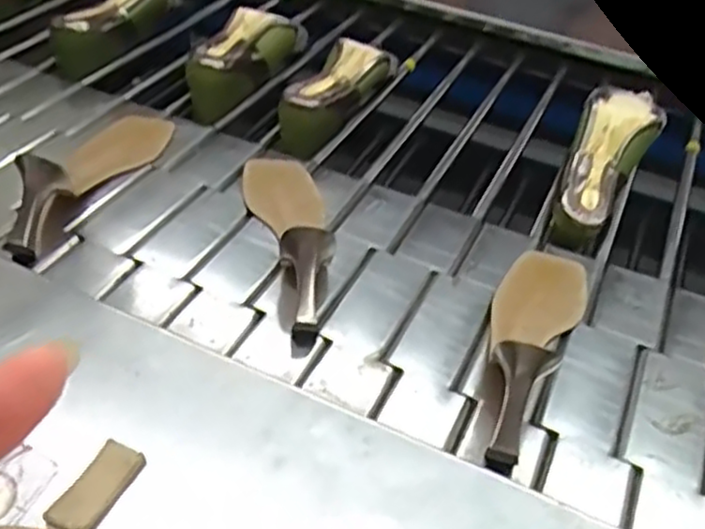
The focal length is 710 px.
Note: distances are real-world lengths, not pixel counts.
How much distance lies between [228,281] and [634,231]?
709 millimetres

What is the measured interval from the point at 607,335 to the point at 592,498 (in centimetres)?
17.0

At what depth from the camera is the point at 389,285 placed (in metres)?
0.657

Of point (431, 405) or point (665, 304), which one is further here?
point (665, 304)

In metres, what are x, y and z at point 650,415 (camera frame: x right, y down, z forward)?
(0.237, 0.120, 0.561)

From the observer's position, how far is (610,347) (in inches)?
24.29

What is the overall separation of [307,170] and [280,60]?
9.90 inches

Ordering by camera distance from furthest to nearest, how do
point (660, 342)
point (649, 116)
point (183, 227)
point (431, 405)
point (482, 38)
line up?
point (482, 38), point (649, 116), point (183, 227), point (660, 342), point (431, 405)

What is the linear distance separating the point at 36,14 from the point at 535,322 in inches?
33.60

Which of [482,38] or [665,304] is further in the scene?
[482,38]

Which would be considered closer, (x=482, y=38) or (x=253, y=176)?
(x=253, y=176)

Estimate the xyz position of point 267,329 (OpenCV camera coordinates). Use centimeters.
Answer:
(-7.2, 5.6, 60.2)

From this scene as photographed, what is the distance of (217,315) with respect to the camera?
1.983 ft

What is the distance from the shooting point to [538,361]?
19.86 inches

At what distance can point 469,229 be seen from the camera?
0.726 metres

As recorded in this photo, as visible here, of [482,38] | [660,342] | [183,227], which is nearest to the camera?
[660,342]

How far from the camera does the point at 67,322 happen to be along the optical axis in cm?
53.2

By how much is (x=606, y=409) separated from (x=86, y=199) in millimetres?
518

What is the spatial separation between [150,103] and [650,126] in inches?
23.40

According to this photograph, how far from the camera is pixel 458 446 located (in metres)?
0.526

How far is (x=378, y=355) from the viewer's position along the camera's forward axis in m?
0.587

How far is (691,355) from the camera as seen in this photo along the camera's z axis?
2.019 ft

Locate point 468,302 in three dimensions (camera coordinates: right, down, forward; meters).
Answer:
(0.105, 0.035, 0.641)
